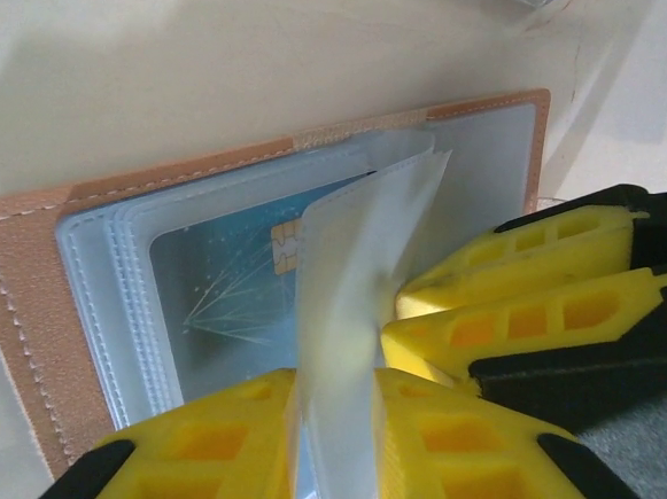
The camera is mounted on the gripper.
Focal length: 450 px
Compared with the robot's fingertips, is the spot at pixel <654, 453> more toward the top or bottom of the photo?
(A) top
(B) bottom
B
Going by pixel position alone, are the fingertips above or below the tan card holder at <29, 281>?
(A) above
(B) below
B
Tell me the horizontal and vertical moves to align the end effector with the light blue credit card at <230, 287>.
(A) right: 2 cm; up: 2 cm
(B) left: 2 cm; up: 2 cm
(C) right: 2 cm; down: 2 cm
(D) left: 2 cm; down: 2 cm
B
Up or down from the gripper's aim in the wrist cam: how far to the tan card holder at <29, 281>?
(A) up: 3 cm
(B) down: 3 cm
A
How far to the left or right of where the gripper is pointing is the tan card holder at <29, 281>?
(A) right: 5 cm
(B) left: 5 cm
B
